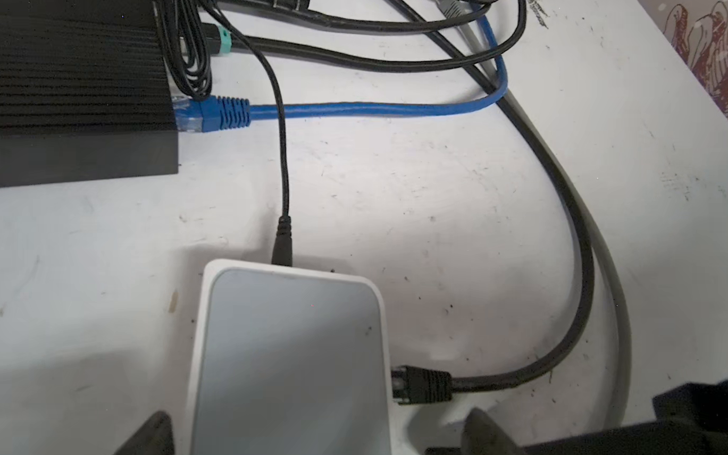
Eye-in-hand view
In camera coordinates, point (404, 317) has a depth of 17.2 cm.
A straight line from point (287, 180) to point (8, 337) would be 11.4 cm long.
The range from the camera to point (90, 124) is 10.8 cm.
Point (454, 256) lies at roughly 20.3 cm from the camera.
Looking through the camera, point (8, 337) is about 9.9 cm away.
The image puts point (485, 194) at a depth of 23.7 cm.
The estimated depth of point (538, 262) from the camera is 23.4 cm.
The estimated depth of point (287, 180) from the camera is 16.6 cm.
